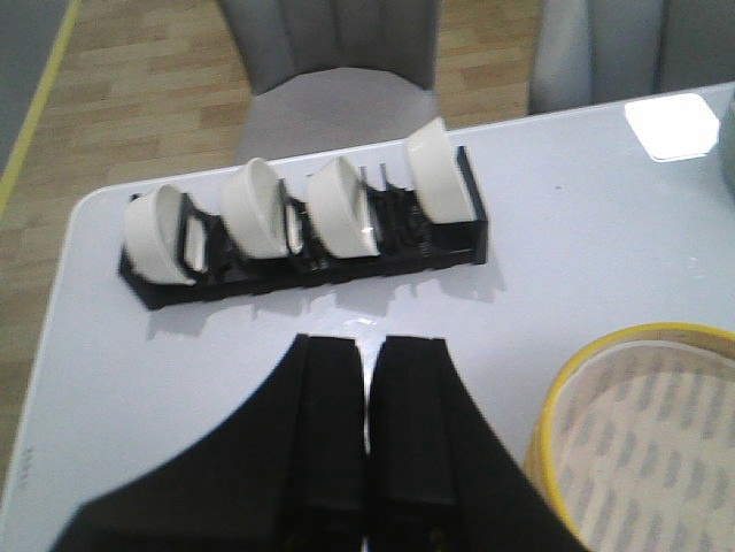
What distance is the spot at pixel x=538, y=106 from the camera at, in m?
0.811m
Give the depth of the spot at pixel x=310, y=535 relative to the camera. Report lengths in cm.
7.4cm
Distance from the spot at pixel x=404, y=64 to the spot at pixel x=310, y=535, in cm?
128.7cm
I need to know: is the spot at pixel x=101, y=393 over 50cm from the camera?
yes
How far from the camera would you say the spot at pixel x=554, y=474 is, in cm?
40.4cm
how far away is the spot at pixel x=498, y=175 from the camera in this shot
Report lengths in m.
0.726m
